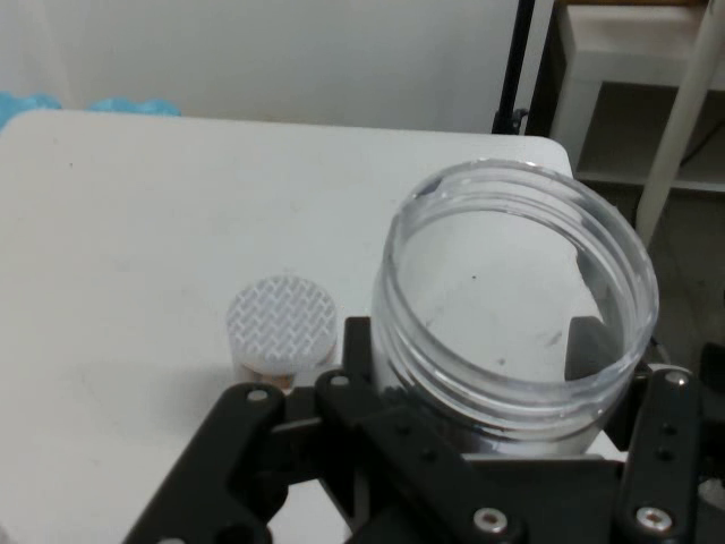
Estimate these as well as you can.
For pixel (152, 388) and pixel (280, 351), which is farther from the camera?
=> pixel (152, 388)
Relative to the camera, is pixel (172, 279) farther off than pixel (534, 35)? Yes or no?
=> No
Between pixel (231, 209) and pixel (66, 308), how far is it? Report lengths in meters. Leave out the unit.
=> 0.170
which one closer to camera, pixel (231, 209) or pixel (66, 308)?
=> pixel (66, 308)
